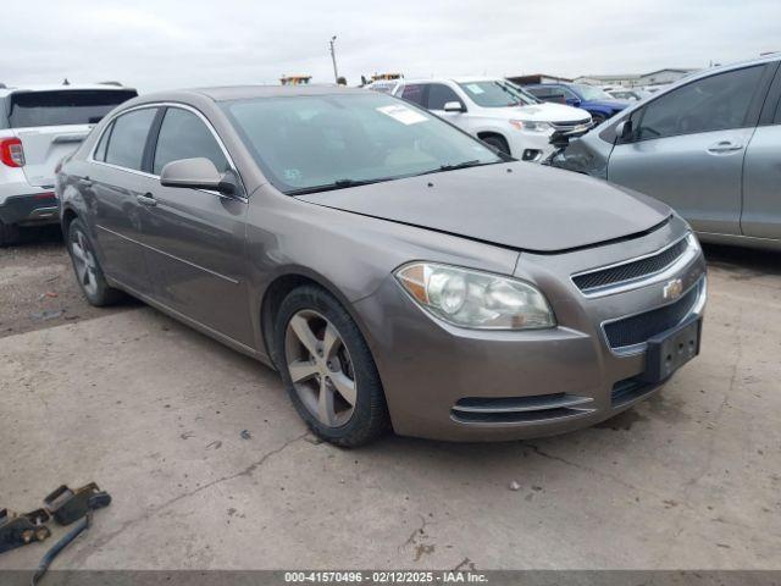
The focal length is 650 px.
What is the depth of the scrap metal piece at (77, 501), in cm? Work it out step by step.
Edge pixels: (52, 520), (108, 492)
Physical span: about 23.8 cm
Span in the image = sqrt((108 - 52)^2 + (520 - 492)^2) = 63 px
Depth = focal length * physical span / span in the image = 650 * 23.8 / 63 = 245.6 cm
